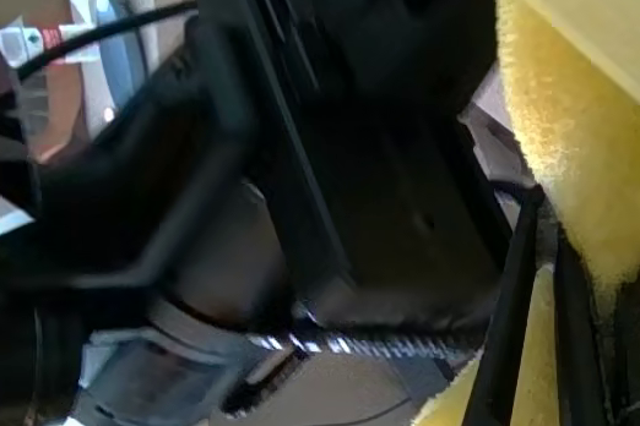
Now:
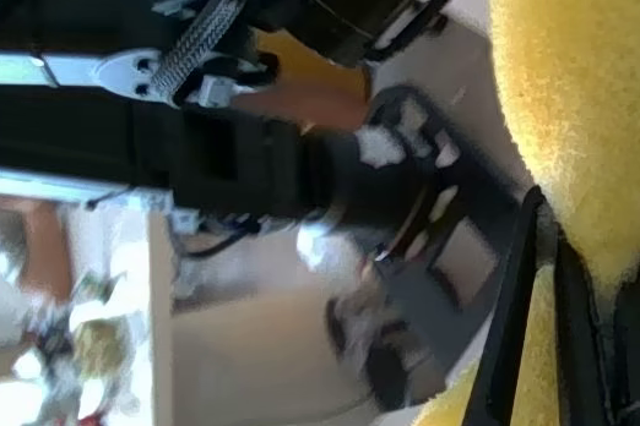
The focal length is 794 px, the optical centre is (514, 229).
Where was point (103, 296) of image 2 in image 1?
hidden
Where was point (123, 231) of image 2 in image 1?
hidden
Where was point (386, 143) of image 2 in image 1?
hidden
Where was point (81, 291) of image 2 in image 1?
hidden
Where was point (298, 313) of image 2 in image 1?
hidden
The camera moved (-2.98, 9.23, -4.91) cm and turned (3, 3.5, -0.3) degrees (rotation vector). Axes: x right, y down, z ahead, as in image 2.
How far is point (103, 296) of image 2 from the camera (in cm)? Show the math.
Match in image 1: hidden, so can't triangulate
Estimated depth ≈ 163.0 cm
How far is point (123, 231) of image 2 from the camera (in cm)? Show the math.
Match in image 1: hidden, so can't triangulate
Estimated depth ≈ 145.2 cm
